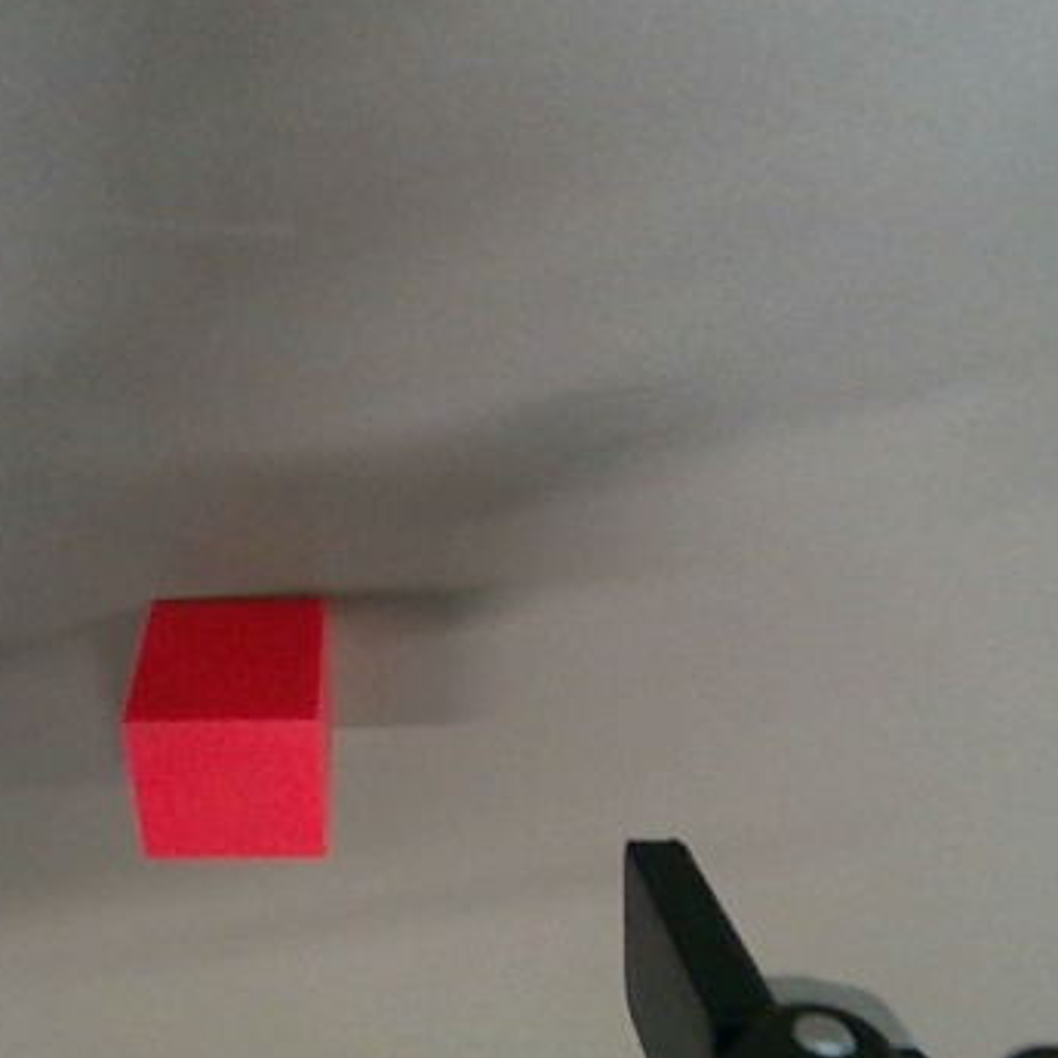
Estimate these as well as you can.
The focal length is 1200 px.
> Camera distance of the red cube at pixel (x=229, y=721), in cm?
20.9
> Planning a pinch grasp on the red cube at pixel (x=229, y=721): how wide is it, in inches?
1.4
